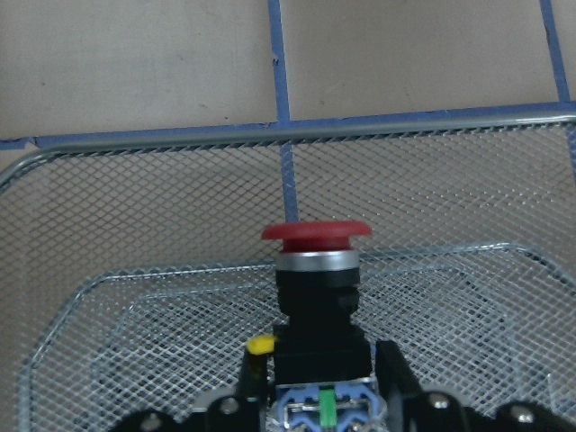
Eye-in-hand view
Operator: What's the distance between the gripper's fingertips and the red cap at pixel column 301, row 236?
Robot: The fingertips are 5.2 centimetres from the red cap at pixel column 301, row 236.
